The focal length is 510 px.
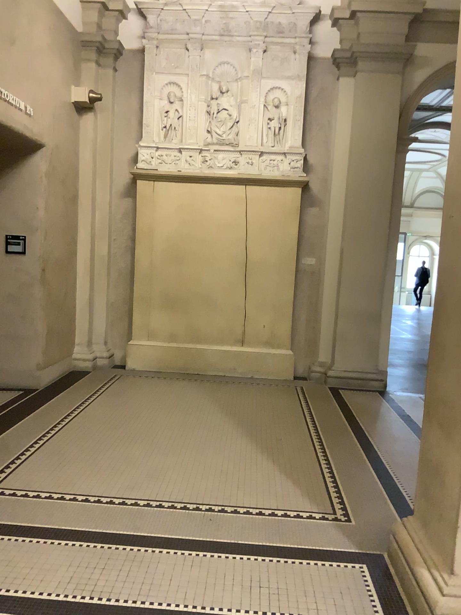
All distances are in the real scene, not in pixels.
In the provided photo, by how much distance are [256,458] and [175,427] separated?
0.93 metres

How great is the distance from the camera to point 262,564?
8.79 ft

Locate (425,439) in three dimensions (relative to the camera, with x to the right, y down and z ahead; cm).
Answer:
(100, 71, 263)

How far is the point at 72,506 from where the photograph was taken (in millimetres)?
3156

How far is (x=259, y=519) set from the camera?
315cm

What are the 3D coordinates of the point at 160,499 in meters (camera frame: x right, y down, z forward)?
(-0.44, 1.29, 3.31)

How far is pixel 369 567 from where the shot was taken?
2701 millimetres

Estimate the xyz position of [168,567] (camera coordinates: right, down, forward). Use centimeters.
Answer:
(-31, 136, 261)

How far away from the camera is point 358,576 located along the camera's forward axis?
2.62 m

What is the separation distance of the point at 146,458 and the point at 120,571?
4.58 feet

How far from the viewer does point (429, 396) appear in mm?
2613

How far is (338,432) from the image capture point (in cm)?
471

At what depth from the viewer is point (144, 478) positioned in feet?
11.8

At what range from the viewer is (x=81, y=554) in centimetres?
269

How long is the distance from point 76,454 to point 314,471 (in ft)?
5.98
